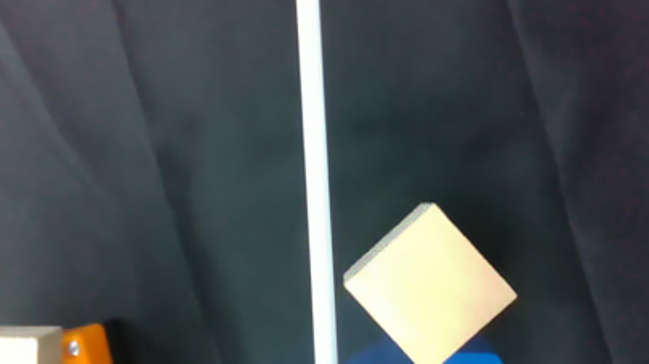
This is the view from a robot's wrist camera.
For the wooden block at (430, 291) to end up horizontally centred in the image, which way sideways does it need to move?
=> left
Does the width of the wooden block at (430, 291) exceed 8.9 centimeters? Return a boolean.
=> false
